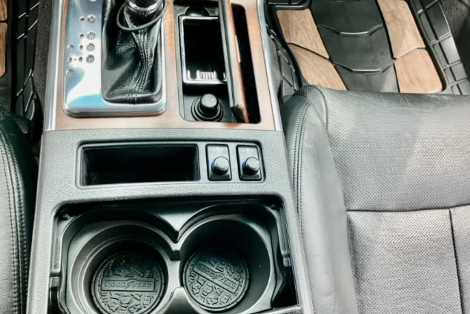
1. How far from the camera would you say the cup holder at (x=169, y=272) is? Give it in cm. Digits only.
63.5
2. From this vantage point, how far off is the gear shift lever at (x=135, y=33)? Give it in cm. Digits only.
67.5
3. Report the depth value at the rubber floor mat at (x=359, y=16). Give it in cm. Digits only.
117.0
